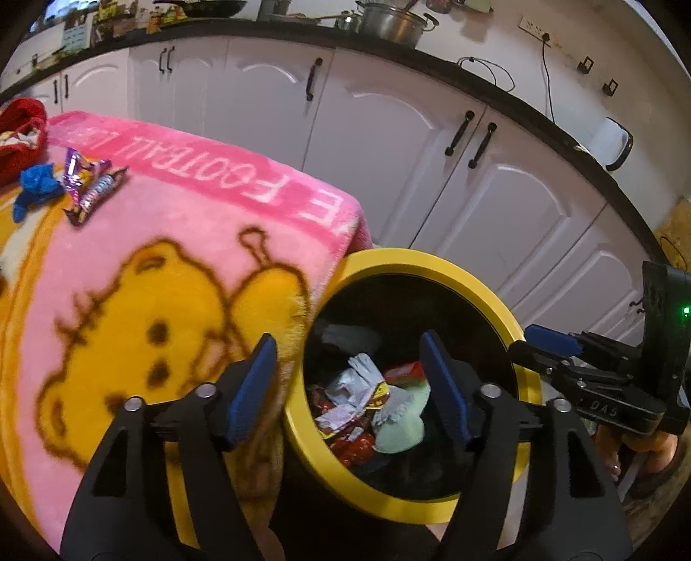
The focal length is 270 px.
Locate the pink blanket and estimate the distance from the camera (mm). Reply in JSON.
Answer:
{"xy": [172, 241], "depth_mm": 154}

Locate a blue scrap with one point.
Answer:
[36, 187]

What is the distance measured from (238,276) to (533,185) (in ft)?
2.154

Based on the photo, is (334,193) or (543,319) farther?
(543,319)

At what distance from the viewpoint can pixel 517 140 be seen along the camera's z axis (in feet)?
1.488

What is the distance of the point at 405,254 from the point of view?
29.0 cm

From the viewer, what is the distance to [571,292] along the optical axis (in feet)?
1.934

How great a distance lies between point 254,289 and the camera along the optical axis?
0.494ft

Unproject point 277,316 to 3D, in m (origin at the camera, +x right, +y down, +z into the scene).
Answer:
(-0.039, 0.024, 0.146)

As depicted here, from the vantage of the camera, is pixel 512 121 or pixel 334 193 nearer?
pixel 334 193

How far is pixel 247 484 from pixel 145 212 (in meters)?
0.201

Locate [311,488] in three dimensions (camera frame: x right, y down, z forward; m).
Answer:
(-0.024, 0.147, 0.138)

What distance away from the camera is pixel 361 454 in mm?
326

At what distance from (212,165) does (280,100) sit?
573mm

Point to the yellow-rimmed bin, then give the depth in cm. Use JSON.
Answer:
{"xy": [436, 266], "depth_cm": 29.5}

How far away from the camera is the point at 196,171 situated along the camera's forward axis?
0.692ft

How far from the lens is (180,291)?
5.26 inches

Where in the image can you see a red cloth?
(20,138)

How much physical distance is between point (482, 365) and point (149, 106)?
1.573 metres

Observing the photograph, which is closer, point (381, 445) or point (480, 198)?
point (381, 445)

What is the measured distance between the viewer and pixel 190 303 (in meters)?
0.131
